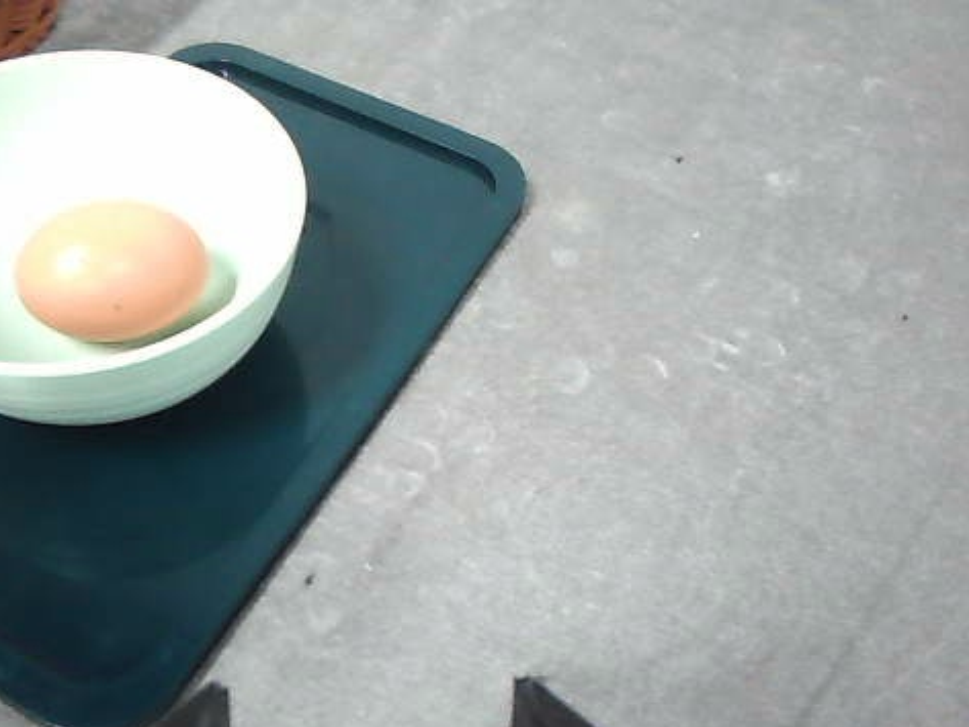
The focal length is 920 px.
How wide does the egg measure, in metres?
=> 0.058
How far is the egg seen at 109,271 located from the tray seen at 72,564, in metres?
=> 0.087
